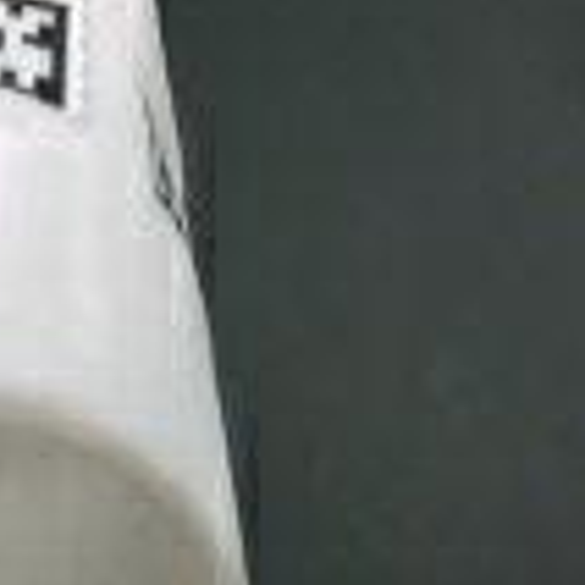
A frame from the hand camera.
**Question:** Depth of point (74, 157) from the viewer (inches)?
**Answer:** The depth is 5.2 in.

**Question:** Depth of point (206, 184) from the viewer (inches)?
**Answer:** The depth is 9.1 in.

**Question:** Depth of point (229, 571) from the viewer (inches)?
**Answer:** The depth is 4.9 in.

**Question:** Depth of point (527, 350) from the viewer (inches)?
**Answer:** The depth is 8.9 in.

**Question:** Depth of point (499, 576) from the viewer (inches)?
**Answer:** The depth is 8.0 in.

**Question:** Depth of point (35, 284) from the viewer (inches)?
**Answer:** The depth is 4.4 in.

